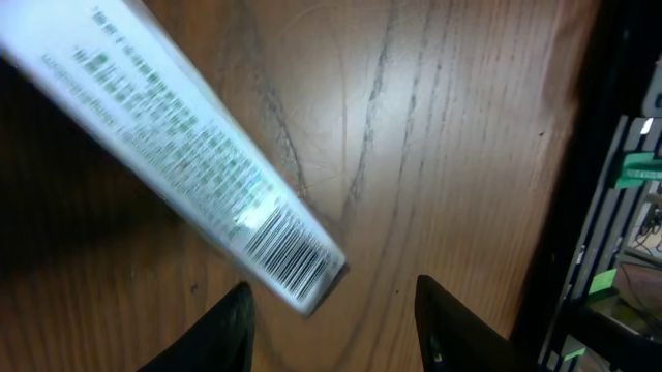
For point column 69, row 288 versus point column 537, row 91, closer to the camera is point column 69, row 288.
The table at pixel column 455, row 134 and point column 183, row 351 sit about 15.2 cm from each other.
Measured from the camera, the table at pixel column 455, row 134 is 17.0 cm away.
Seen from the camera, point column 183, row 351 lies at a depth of 6.1 cm.
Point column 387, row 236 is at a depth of 17.4 cm.
